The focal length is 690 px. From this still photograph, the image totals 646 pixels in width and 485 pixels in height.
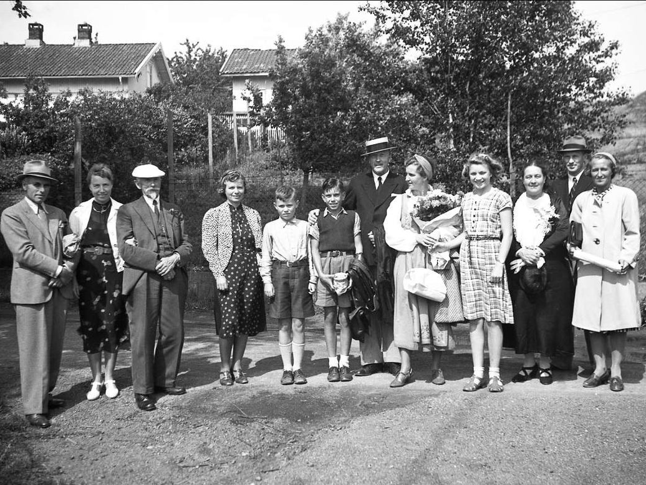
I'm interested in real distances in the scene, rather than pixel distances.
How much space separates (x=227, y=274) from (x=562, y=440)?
318 cm

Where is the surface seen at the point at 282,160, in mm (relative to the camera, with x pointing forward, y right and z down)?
(16962, -1010, -2018)

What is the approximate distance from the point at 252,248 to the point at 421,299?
1.64m

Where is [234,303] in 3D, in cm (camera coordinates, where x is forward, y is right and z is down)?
(632, -81, 56)

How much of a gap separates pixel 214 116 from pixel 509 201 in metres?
18.0

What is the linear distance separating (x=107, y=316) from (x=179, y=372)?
117 centimetres

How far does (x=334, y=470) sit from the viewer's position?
14.6 feet

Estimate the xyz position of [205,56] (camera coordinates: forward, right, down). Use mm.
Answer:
(51250, -8783, -13882)

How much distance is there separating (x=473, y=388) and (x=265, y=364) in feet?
7.89

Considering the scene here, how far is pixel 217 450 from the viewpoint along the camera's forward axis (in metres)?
4.86

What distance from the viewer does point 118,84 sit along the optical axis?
35.2 m

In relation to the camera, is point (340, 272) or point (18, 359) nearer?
point (340, 272)

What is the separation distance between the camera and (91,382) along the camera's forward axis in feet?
21.8

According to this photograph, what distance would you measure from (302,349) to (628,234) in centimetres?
308

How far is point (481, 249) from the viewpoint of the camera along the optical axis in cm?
604

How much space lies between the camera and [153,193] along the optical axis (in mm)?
6075

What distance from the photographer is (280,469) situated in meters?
4.52

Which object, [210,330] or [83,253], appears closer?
[83,253]

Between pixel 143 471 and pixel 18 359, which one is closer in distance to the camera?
pixel 143 471

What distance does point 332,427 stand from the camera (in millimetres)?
5130

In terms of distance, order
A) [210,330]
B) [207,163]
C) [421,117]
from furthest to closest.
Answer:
1. [207,163]
2. [421,117]
3. [210,330]

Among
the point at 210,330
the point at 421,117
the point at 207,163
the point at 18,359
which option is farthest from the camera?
the point at 207,163

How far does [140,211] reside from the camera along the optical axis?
19.6ft
